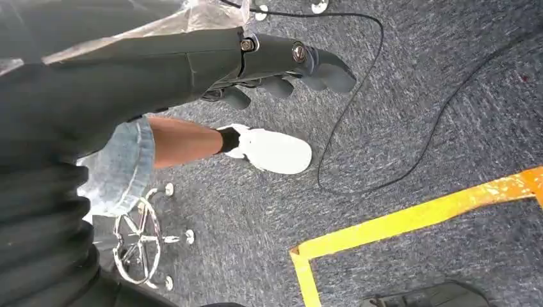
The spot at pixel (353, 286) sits 65 cm from the camera.
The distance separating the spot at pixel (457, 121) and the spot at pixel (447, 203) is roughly 17 cm.
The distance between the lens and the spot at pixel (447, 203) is 56 cm.
